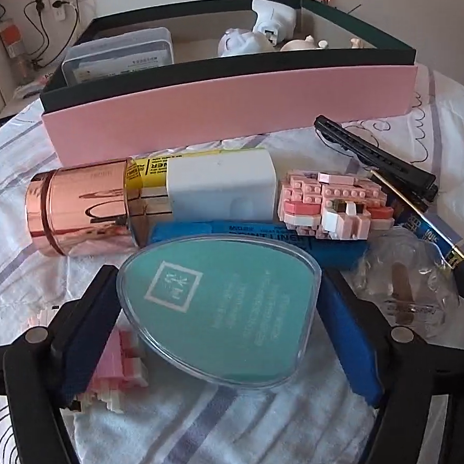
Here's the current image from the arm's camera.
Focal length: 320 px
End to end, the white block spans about 48 mm.
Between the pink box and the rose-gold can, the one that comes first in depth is the rose-gold can.
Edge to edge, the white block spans 32 mm.
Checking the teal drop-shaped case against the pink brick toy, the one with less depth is the teal drop-shaped case.
